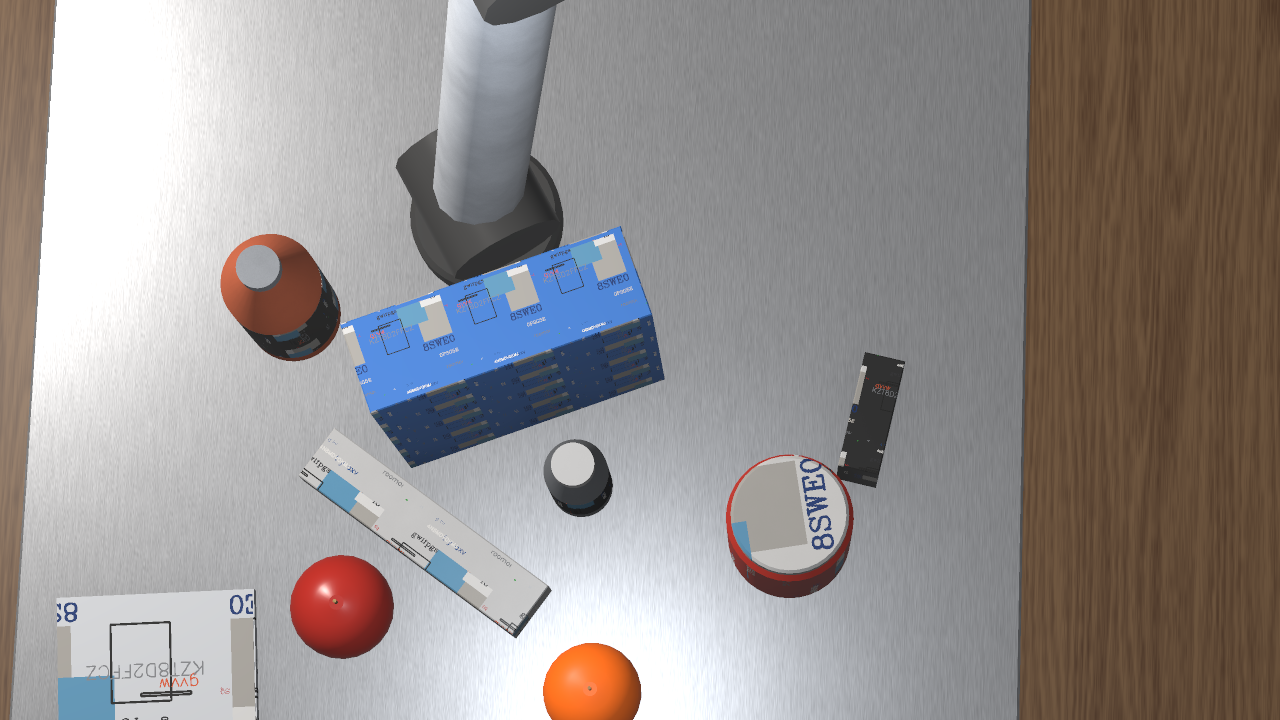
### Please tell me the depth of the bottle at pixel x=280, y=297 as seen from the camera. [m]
2.44

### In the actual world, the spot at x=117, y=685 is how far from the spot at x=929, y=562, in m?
0.59

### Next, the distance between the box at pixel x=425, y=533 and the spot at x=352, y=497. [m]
0.06

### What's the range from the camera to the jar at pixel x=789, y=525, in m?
2.42

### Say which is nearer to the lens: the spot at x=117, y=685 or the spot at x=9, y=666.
spot at x=117, y=685

